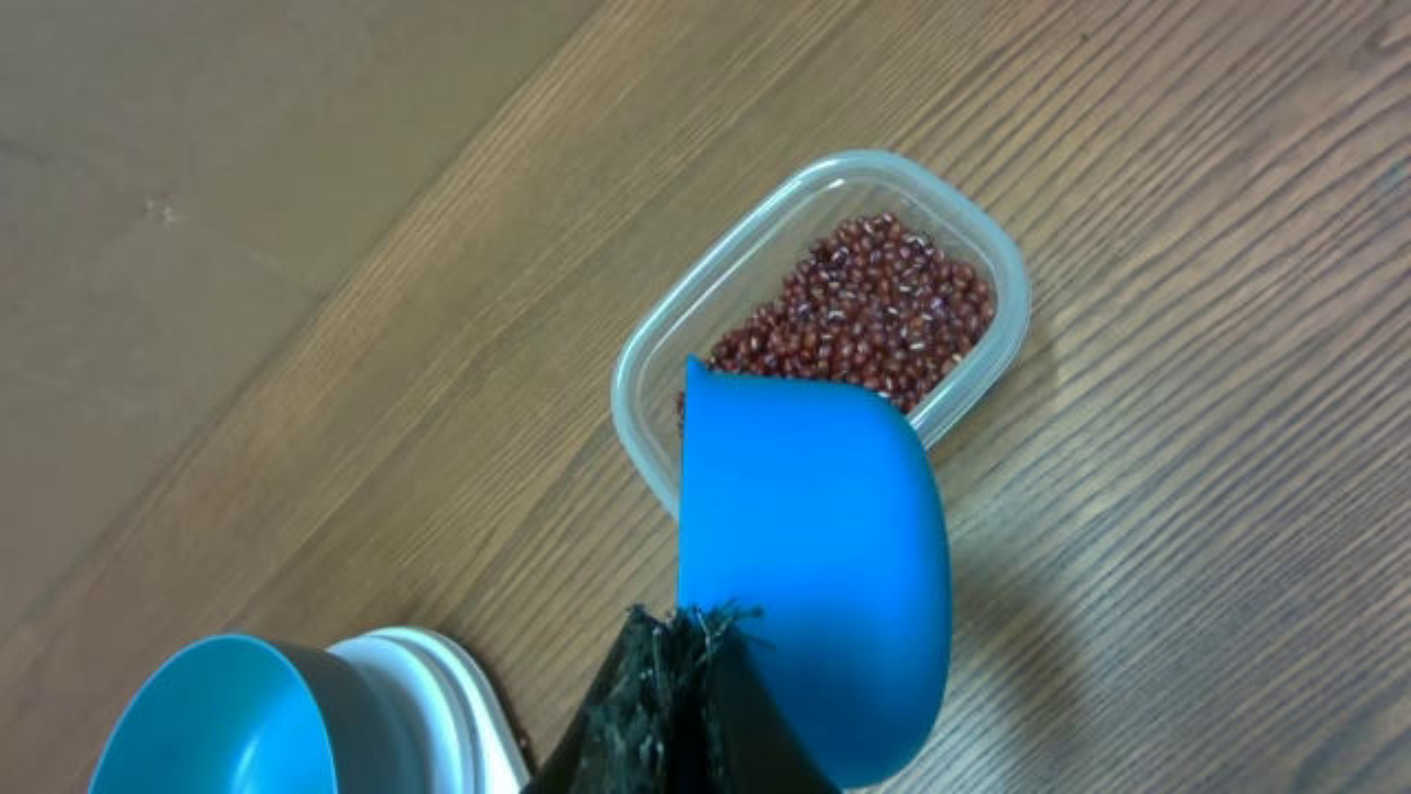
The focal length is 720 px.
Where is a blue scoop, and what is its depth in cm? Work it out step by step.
Location: (810, 497)
Endpoints: (680, 573), (949, 573)
Size in the image = 949 - 680 = 269 px
Real size ≈ 4.3 cm
Depth = focal length × real size / size in the image = 720 × 4.3 / 269 = 11.5 cm
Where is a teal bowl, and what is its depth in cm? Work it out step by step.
Location: (256, 717)
Endpoints: (124, 714), (400, 714)
Size in the image = 400 - 124 = 276 px
Real size ≈ 13.1 cm
Depth = focal length × real size / size in the image = 720 × 13.1 / 276 = 34.2 cm
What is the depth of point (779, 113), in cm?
39.3
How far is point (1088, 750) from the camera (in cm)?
25.4
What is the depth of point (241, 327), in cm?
51.5
